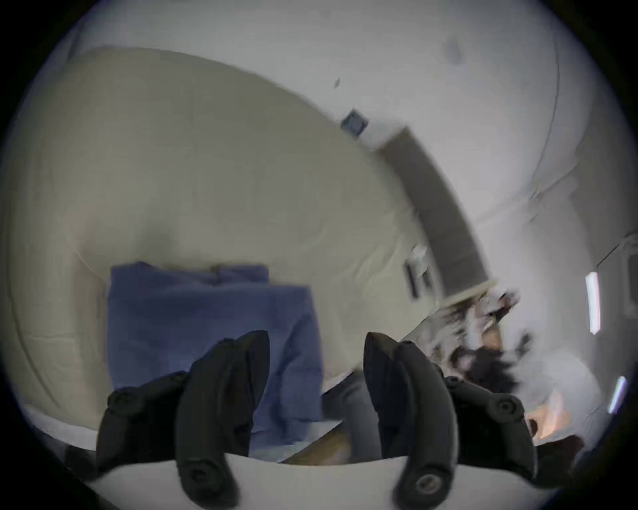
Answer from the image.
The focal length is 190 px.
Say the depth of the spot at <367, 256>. Roughly 50.4 centimeters
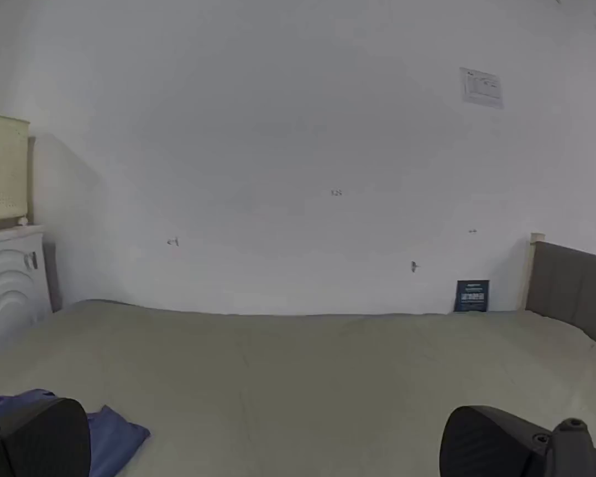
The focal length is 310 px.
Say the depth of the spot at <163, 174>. Roughly 115.8 centimeters
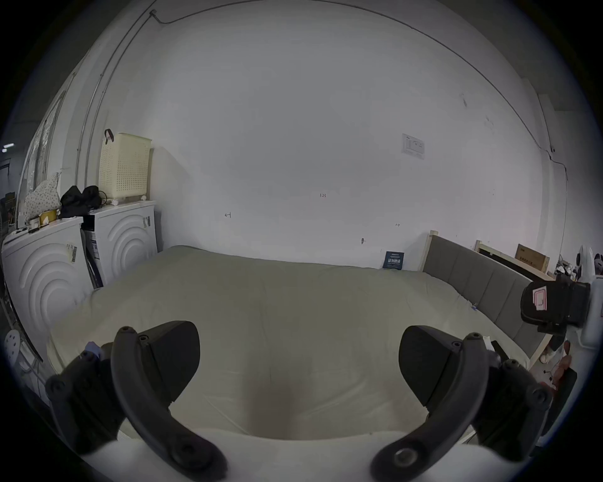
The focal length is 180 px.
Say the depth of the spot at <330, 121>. Roughly 103.0 centimeters
